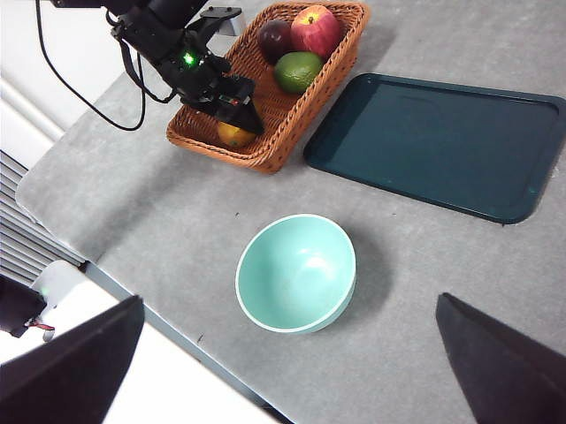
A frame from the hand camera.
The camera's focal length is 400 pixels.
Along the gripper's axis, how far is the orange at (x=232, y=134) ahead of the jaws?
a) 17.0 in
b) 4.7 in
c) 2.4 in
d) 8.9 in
a)
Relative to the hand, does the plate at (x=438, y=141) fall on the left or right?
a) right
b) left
a)
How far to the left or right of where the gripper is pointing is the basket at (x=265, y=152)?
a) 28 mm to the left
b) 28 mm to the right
a)
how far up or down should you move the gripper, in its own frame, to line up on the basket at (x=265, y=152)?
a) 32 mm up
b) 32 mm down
b)
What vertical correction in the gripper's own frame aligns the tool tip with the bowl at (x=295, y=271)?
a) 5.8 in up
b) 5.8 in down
b)
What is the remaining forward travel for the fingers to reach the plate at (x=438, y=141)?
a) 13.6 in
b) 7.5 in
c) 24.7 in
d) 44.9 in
a)
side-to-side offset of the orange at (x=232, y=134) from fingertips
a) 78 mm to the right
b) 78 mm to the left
b)
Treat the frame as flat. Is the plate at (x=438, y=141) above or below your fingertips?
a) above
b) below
a)
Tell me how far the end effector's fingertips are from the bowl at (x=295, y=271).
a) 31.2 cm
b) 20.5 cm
a)
